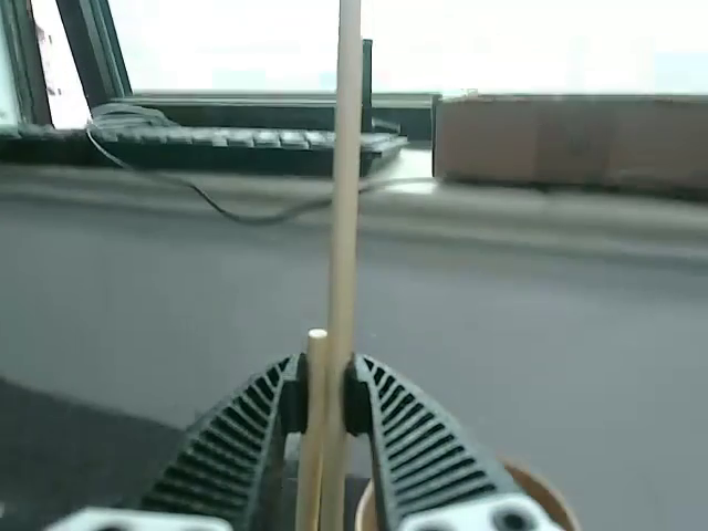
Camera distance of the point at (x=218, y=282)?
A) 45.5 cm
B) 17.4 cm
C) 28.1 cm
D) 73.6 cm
A
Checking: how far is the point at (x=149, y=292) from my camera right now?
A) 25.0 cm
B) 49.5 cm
B
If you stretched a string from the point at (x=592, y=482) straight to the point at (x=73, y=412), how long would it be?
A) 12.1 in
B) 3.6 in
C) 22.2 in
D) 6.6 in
C
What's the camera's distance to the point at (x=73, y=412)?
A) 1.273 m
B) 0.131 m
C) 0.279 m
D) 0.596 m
D
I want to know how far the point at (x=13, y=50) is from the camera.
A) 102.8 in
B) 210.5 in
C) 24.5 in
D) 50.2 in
C
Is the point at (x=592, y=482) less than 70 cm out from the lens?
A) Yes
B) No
A
